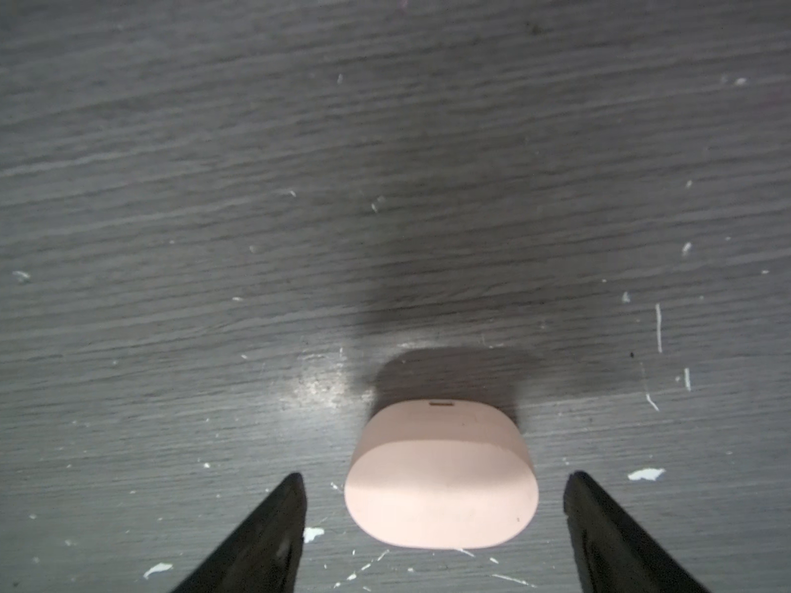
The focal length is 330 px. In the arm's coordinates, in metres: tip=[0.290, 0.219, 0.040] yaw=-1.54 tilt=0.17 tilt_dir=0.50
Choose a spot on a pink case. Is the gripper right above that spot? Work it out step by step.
Pink case: pixel (448, 426)
Spot straight below the gripper: (437, 484)
Error right in the image ≈ 0.002 m
Error up in the image ≈ 0.012 m
Image right, in the arm's axes = (cos(yaw), sin(yaw)) = (cos(-1.54), sin(-1.54)) = (0.031, -1.000)
Image up, in the arm's axes = (-sin(yaw), cos(yaw)) = (1.000, 0.031)
Move = error right × image right + error up × image up = 0.002 × (0.031, -1.000) + 0.012 × (1.000, 0.031) = (0.012, -0.002) m
Goal = tip + move = (0.290, 0.219) + (0.012, -0.002) = (0.302, 0.217) m
Length of the move = √(0.012² + (-0.002)²) = 0.012 m
Lined up (within 0.02 m)? 0.012 < 0.02, so yes
